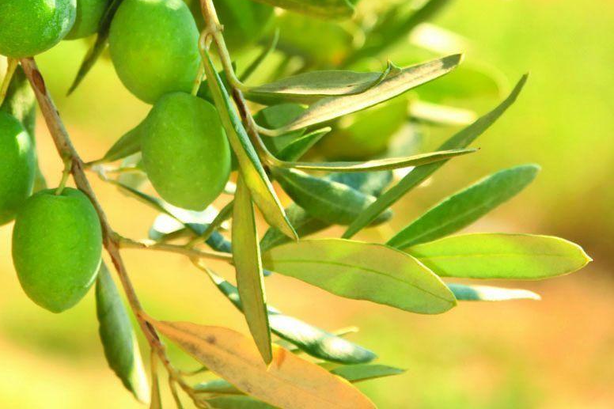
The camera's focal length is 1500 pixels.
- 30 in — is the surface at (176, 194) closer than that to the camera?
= Yes
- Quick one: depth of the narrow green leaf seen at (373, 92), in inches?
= 12.6
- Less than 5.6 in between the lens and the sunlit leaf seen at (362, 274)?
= No
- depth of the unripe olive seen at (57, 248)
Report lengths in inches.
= 12.9
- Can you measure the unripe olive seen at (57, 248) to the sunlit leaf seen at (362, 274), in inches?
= 2.7
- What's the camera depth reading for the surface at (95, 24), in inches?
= 13.8
